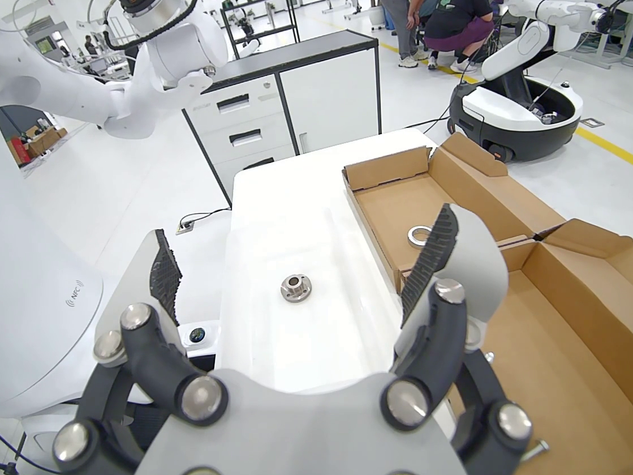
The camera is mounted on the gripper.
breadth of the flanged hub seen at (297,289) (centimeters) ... 5.5
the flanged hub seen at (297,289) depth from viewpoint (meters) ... 0.469
